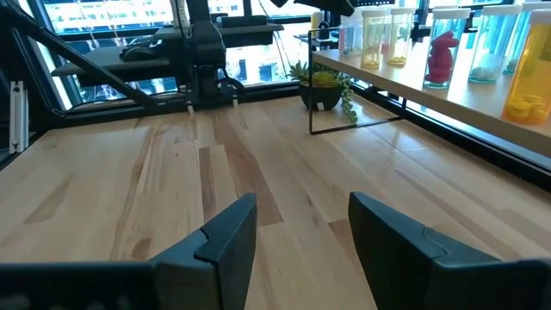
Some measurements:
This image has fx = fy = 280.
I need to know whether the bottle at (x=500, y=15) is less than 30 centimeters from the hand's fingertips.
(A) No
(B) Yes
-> (B)
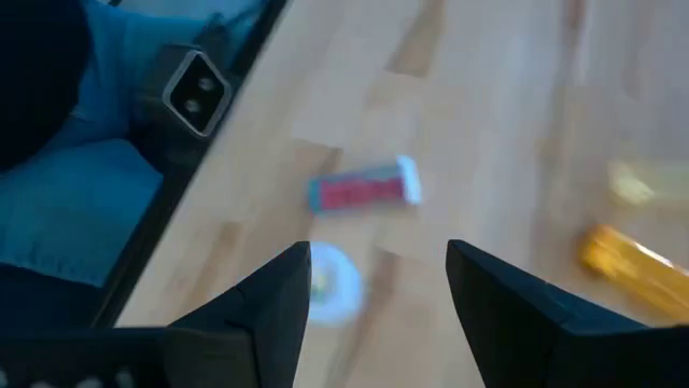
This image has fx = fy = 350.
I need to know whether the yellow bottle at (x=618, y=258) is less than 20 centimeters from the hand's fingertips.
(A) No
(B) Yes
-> (B)
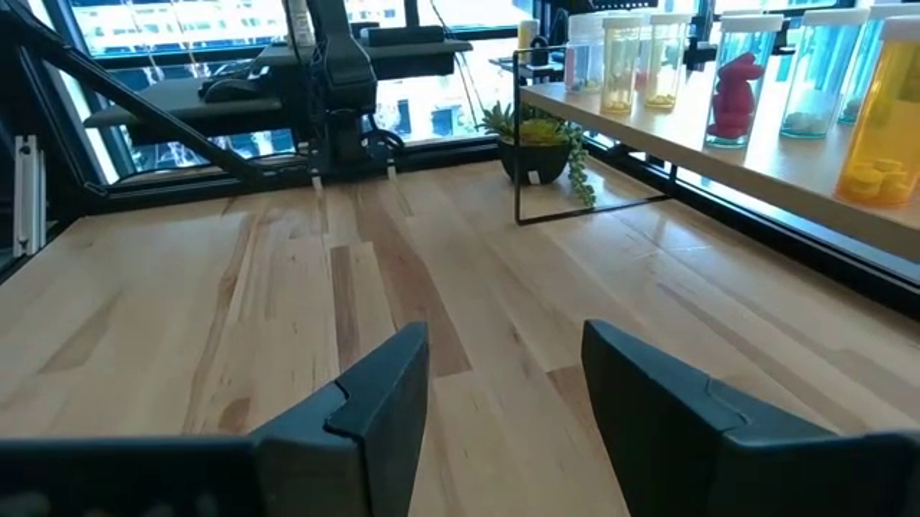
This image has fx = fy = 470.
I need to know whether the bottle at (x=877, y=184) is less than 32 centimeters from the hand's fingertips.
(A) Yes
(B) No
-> (A)
